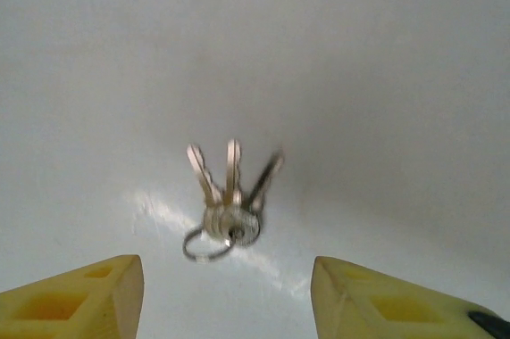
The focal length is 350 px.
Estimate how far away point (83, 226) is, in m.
0.16
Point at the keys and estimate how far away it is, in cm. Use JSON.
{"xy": [229, 193], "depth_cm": 13.7}
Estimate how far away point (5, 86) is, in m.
0.17
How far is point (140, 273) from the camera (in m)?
0.09
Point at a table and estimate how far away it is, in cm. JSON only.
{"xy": [224, 23], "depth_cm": 12.9}
